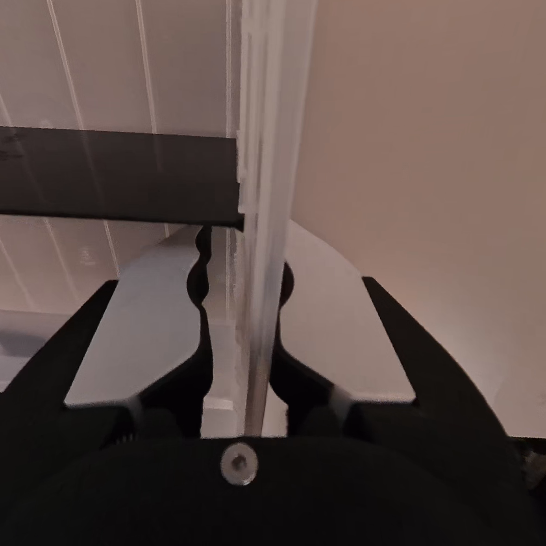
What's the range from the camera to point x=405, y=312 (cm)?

roughly 8.8 cm

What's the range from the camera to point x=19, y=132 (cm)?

roughly 12.9 cm

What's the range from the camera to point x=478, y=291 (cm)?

roughly 21.1 cm

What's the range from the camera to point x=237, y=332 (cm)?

roughly 16.0 cm

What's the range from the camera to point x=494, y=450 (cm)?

roughly 6.2 cm

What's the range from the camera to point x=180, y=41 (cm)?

roughly 11.8 cm

